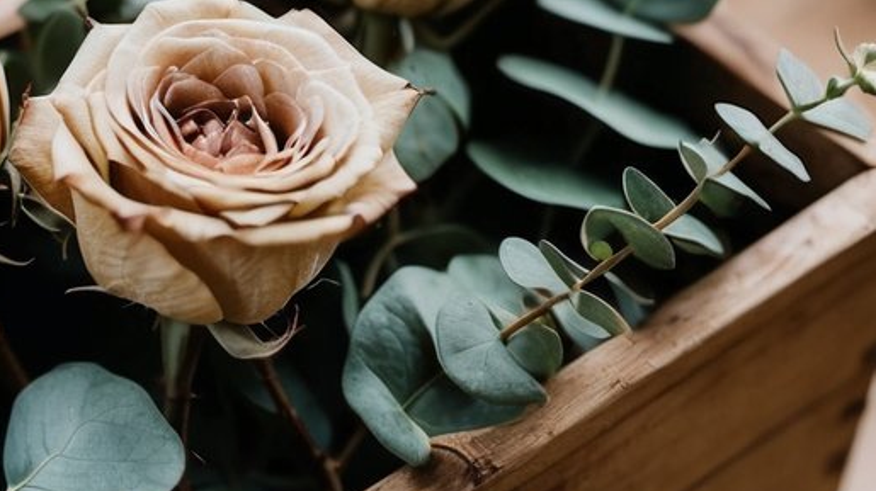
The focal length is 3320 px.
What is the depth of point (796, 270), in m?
0.70
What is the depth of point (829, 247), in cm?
70.2
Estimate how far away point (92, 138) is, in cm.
61.7
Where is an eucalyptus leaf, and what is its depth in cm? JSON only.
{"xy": [597, 101], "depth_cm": 73.4}
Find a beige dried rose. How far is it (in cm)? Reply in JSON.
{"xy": [215, 155], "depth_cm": 62.0}
